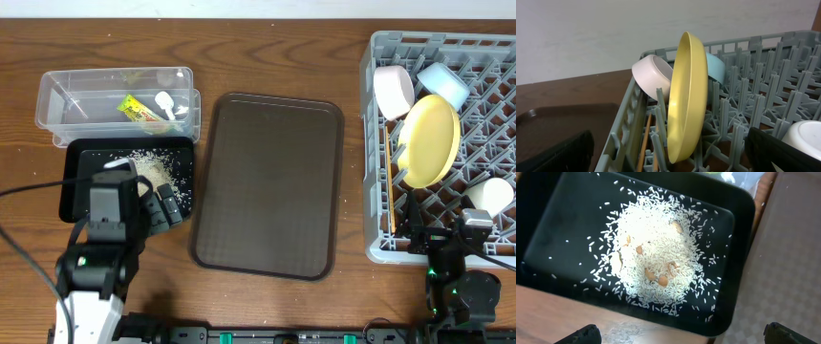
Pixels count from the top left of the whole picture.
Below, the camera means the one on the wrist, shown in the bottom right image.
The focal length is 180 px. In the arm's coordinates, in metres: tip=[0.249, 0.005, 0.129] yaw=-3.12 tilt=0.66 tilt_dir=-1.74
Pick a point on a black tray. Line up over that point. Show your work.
Black tray: at (728, 281)
Spot straight below the gripper: (665, 318)
Offset right in the image ≈ 0.082 m
Offset up in the image ≈ 0.046 m
Image right, in the arm's axes = (cos(yaw), sin(yaw)) = (cos(-3.12), sin(-3.12)) = (-1.000, -0.022)
Image up, in the arm's axes = (-sin(yaw), cos(yaw)) = (0.022, -1.000)
Move = offset right · image right + offset up · image up = 0.082 · (-1.000, -0.022) + 0.046 · (0.022, -1.000) = (-0.081, -0.048) m
New position = tip + move = (0.249, 0.005) + (-0.081, -0.048) = (0.168, -0.043) m
Length of the move = √((-0.081)² + (-0.048)²) = 0.094 m
Already lined up (within 0.02 m)? 0.094 ≥ 0.02, so no
